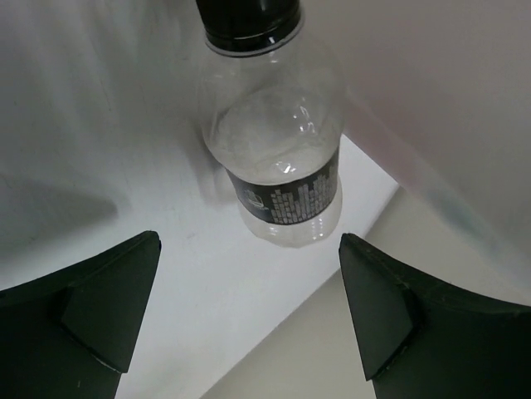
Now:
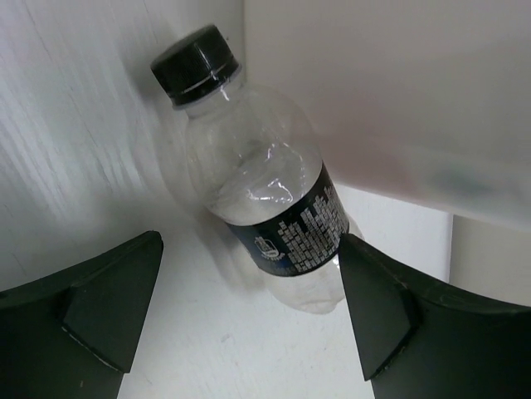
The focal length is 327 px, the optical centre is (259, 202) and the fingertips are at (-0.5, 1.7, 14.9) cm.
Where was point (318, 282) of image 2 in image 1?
[287, 231]
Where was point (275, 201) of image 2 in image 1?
[280, 173]
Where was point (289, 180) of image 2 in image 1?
[300, 161]
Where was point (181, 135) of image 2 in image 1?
[200, 53]
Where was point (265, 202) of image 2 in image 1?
[269, 171]
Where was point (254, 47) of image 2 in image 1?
out of view
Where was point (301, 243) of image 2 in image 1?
[287, 207]
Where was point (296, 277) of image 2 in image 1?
[270, 223]
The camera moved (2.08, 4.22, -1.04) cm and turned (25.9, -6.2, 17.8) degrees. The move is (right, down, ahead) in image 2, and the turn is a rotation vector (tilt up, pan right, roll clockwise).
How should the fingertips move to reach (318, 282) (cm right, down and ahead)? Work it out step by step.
In image 1: (287, 231)
Lens distortion: small
With the camera's turn undone = (287, 231) rotated by (-25.9, 6.2, -17.8) degrees = (365, 379)
Disparity in y = 379 - 282 = 97 px
Pixels from centre = 379 - 202 = 177 px
Depth = (focal length × move down - pixels from centre × move ahead) / disparity = (327 × 4.22 - 177 × (-1.04)) / 97 = (1379.94 - (-184.08)) / 97 = 1564.02 / 97 = 16.1 cm
Right of the camera = (x - centre x) × depth / focal length = (318 - 259) × 16.1 / 327 = 2.9 cm
Down from the camera = (y - centre y) × depth / focal length = (282 - 202) × 16.1 / 327 = 3.9 cm
From the fingertips = (right, down, depth) - fingertips = (2.9, 3.9, 16.1) - (-0.5, 1.7, 14.9) = (3.4, 2.2, 1.2) cm
Would the fingertips close on that exact spot? no
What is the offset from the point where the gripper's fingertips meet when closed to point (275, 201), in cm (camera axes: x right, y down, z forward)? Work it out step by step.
In image 1: (280, 173)
Lens distortion: small
With the camera's turn undone = (280, 173) rotated by (-25.9, 6.2, -17.8) degrees = (332, 313)
Disparity in y = 313 - 201 = 112 px
Pixels from centre = 313 - 202 = 111 px
Depth = (focal length × move down - pixels from centre × move ahead) / disparity = (327 × 4.22 - 111 × (-1.04)) / 112 = (1379.94 - (-115.44)) / 112 = 1495.38 / 112 = 13.4 cm
Right of the camera = (x - centre x) × depth / focal length = (275 - 259) × 13.4 / 327 = 0.7 cm
Down from the camera = (y - centre y) × depth / focal length = (201 - 202) × 13.4 / 327 = 0.0 cm
From the fingertips = (right, down, depth) - fingertips = (0.7, 0.0, 13.4) - (-0.5, 1.7, 14.9) = (1.2, -1.7, -1.5) cm
Would the fingertips close on that exact spot? no
